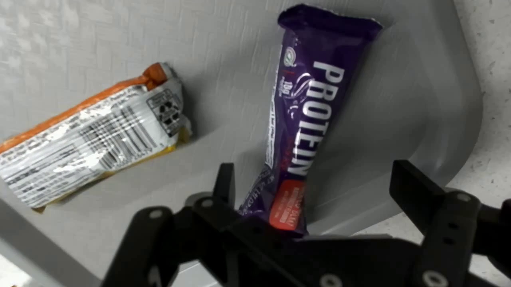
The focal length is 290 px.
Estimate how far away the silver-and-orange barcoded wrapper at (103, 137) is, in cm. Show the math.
Actual span ~ 10.9 cm
Opposite edges: (8, 187), (183, 96)
Apparent span = sqrt((183 - 8)**2 + (187 - 96)**2) = 197 px
Distance from the camera = focal length * actual span / apparent span = 290 * 10.9 / 197 = 16.0 cm
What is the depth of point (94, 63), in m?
0.158
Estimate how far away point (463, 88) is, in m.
0.149
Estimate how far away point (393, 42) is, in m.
0.153
